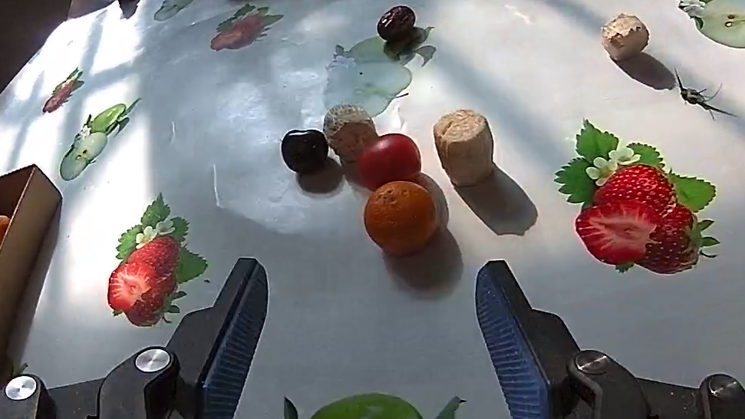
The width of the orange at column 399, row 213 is 32 millimeters.
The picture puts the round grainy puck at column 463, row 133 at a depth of 215 millimeters.
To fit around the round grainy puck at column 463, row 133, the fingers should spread 26 millimeters.
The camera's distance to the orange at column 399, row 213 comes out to 204 millimeters.
